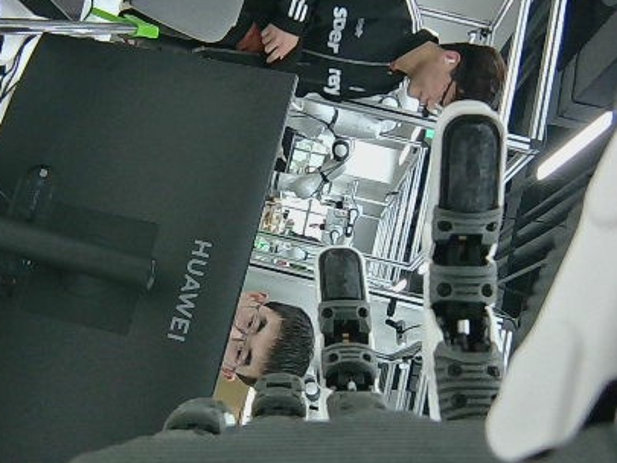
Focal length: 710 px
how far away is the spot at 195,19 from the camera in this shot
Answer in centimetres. 186.7 centimetres
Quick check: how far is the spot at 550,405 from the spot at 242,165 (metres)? 0.693 metres
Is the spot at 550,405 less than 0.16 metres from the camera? Yes
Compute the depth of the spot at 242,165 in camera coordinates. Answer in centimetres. 76.2 centimetres
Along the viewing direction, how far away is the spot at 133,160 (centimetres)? 77.0 centimetres
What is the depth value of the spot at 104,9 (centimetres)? 127.0 centimetres
